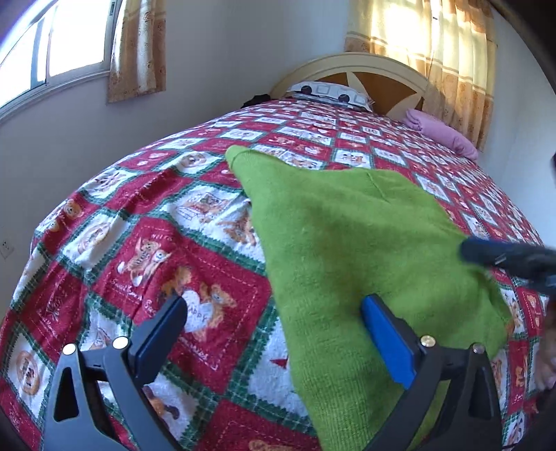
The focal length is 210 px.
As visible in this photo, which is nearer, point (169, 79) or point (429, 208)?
point (429, 208)

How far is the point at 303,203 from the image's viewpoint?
140 mm

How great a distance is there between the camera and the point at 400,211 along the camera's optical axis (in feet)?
0.561

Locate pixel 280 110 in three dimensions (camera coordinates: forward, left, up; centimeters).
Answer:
(80.2, -4.1, 54.7)

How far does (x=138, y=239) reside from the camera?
6.79 inches

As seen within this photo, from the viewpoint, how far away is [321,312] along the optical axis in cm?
8.9

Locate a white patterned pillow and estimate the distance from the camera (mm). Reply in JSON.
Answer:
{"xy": [330, 92], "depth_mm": 1192}

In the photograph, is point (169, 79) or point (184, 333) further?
point (169, 79)

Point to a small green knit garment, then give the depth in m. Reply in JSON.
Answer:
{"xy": [347, 250], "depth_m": 0.124}

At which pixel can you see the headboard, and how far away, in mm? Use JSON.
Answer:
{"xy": [368, 69], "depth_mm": 1197}

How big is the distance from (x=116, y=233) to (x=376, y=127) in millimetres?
1005

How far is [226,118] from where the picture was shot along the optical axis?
23.44 inches

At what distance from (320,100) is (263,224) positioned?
148.5 centimetres

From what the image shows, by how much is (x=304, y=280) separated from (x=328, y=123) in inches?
29.33

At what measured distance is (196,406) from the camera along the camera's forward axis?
0.093 meters

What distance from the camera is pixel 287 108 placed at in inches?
33.77

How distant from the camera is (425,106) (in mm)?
1170

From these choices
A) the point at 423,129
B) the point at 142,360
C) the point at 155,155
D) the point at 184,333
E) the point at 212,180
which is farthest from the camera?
the point at 423,129

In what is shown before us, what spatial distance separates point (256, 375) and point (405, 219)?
16.8 cm

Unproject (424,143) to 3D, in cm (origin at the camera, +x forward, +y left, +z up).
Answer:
(82.1, -80.3, 49.7)

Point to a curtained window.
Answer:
[62,58]

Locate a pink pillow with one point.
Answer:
(441, 133)
